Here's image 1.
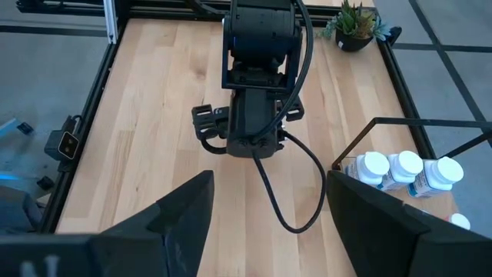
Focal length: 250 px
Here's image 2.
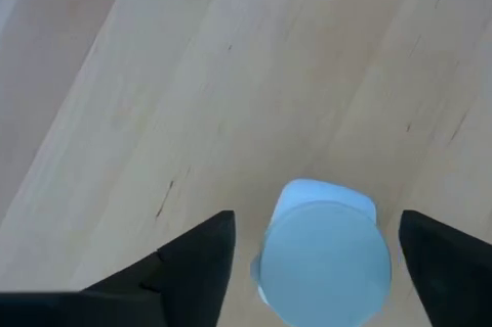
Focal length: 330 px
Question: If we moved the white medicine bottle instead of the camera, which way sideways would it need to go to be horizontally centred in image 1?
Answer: Left.

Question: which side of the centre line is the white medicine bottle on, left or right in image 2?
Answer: Right.

